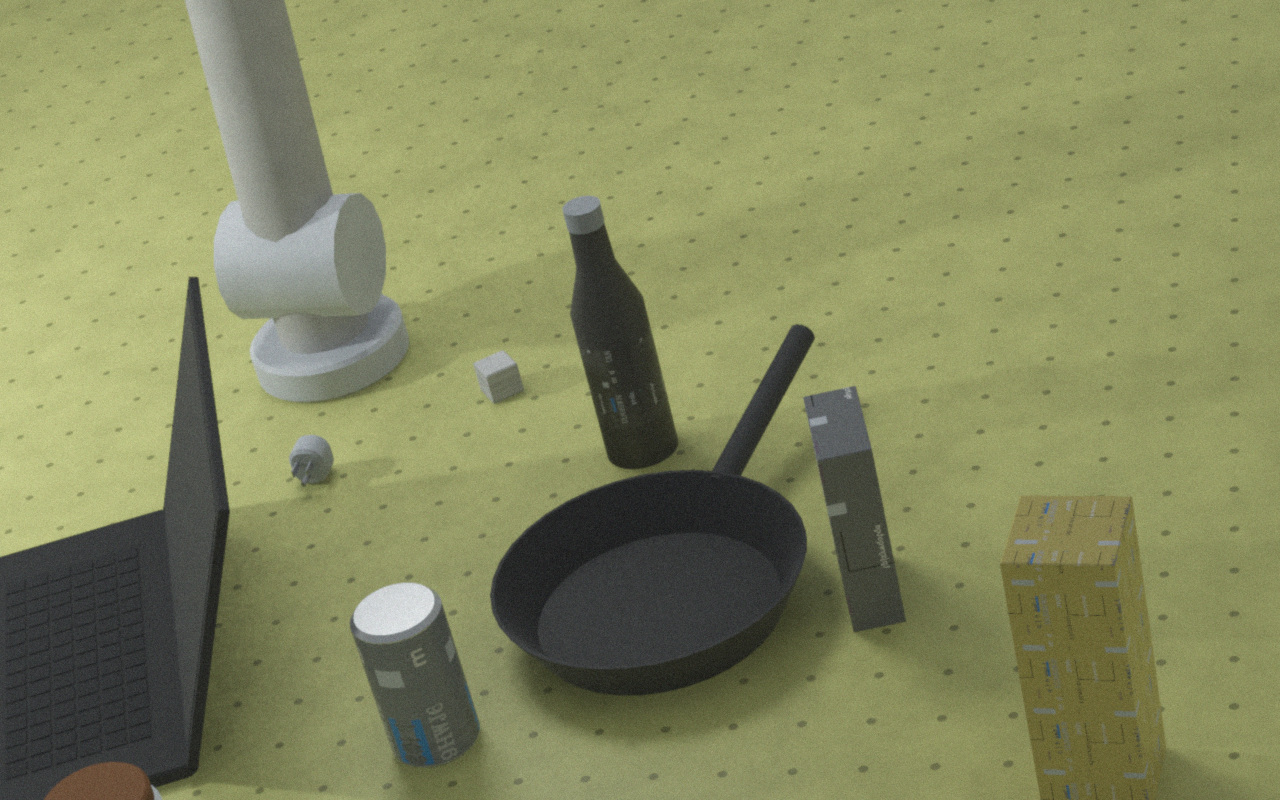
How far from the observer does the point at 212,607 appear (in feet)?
6.152

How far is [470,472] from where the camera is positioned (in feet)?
7.248

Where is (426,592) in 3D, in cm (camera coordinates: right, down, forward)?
(-15.0, 13.5, 186.4)

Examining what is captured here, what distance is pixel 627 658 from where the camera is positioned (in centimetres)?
194.8

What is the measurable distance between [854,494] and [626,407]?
1.047 feet

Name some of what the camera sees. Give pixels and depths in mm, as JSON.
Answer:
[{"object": "laptop", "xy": [121, 617], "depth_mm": 2117}, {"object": "plug", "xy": [311, 459], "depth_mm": 2227}]

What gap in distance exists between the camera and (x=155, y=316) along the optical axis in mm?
2557

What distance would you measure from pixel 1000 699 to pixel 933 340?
1.559 ft

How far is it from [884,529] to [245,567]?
571 mm

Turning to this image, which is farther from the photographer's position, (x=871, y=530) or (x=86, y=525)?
(x=86, y=525)

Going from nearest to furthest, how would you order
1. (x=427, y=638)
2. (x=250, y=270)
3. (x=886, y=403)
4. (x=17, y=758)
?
(x=427, y=638) → (x=17, y=758) → (x=886, y=403) → (x=250, y=270)

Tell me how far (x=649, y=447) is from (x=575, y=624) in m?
0.210

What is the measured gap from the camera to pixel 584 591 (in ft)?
6.655

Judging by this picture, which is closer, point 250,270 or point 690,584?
point 690,584

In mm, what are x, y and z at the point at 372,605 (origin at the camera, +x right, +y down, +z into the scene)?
(-188, 144, 1865)

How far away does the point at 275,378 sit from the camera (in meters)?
2.355

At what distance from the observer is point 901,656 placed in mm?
1890

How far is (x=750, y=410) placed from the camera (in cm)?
209.2
